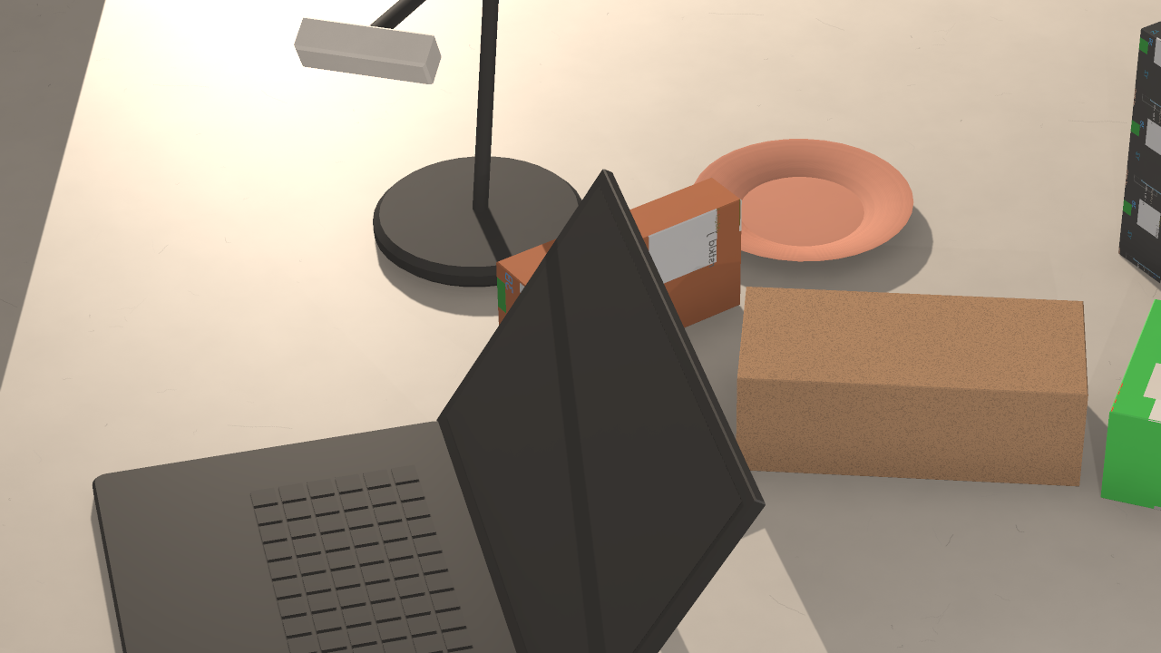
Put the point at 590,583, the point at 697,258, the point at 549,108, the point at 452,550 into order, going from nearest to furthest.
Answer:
the point at 590,583, the point at 452,550, the point at 697,258, the point at 549,108

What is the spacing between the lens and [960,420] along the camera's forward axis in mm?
2073

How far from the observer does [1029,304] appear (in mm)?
2133

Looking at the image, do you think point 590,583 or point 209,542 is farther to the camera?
point 209,542

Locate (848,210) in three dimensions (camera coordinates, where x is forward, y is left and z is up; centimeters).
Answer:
(236.0, -20.1, 8.7)

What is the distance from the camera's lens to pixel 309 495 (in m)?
2.083

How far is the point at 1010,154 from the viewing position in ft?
7.962

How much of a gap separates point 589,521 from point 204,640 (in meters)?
0.255

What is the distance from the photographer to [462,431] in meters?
2.110

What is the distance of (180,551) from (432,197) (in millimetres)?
429

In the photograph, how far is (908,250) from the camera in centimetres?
232.3

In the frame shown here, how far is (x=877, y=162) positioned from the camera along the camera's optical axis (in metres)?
2.394

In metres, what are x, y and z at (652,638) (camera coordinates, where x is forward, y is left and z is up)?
(1.825, -0.042, -0.181)

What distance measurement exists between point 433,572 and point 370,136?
1.792 feet

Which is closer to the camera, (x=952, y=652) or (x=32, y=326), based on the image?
(x=952, y=652)

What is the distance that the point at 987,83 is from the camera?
2.511 meters

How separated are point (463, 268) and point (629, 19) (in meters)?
0.403
